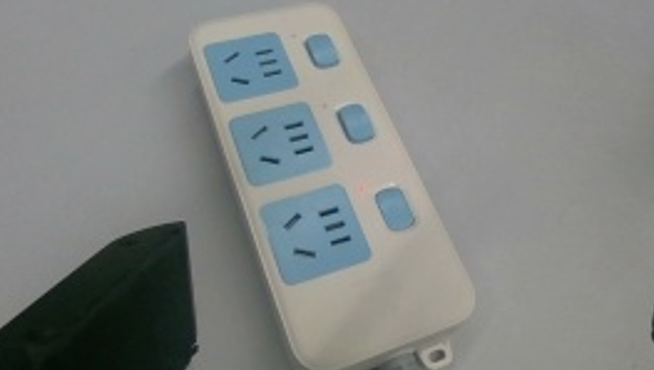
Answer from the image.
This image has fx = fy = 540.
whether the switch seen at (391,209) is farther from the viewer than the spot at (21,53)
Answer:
no
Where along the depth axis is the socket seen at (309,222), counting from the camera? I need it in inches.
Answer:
8.1 inches
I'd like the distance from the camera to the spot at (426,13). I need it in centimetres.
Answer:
30.5 centimetres
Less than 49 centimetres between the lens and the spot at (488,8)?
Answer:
yes
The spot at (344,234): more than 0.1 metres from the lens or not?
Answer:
yes
